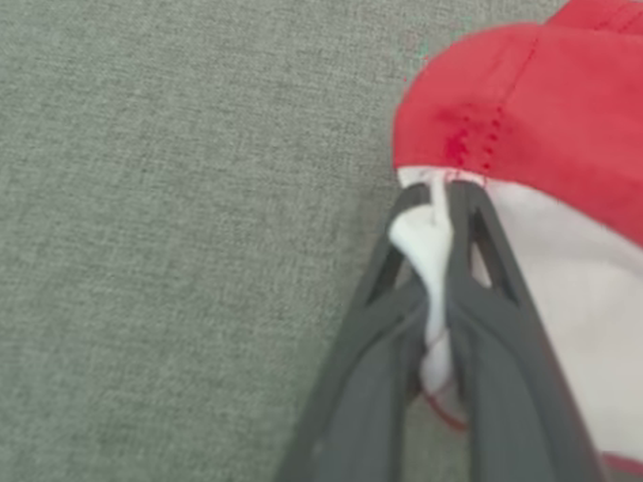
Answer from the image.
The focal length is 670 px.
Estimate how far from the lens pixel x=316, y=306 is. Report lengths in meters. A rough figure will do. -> 0.15
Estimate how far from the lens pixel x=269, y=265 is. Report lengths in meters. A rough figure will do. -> 0.15
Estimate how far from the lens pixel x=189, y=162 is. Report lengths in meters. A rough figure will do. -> 0.17
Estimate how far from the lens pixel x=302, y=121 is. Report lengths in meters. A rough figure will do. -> 0.17
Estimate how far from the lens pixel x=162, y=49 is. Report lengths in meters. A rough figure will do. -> 0.19
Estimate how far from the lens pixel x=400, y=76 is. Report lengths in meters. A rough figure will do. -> 0.18
